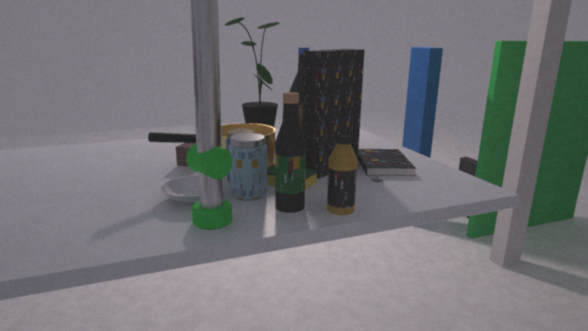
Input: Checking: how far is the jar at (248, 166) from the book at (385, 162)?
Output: About 40.6 cm
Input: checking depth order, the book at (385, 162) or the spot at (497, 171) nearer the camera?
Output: The book at (385, 162)
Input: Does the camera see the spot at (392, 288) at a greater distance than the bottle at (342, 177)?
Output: Yes
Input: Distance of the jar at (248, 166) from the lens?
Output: About 85.3 cm
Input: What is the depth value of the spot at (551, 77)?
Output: About 193.6 cm
